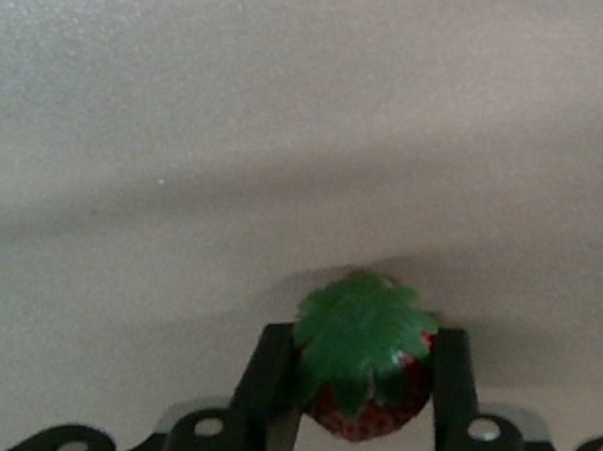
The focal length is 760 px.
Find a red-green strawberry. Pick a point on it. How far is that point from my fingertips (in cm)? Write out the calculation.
Where the fingertips would meet: pixel (364, 399), depth ~ 16.4 cm
Red-green strawberry: pixel (360, 330), depth ~ 14.3 cm
Ahead = object depth - fingertip depth = 14.3 - 16.4 = -2.1 cm
Right of the fingertips ~ 0.0 cm
Down from the fingertips ~ -2.1 cm
Straight-line distance = sqrt(ahead**2 + right**2 + down**2) = sqrt((-2.1)**2 + 0.0**2 + (-2.1)**2) = 3.0 cm
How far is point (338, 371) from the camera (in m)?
0.140
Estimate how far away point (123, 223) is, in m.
0.162
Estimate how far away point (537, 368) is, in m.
0.165
